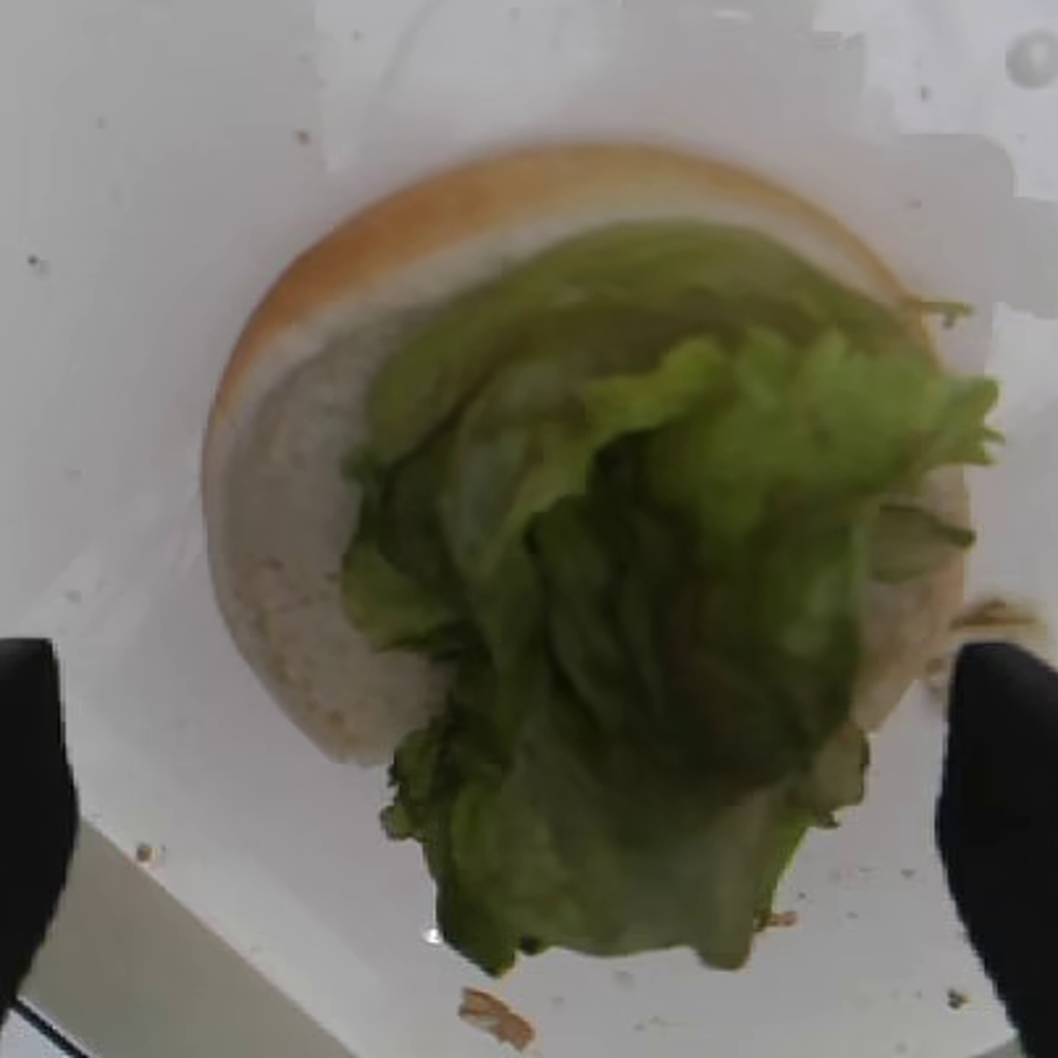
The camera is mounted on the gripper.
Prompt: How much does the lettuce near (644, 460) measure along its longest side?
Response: 8.4cm

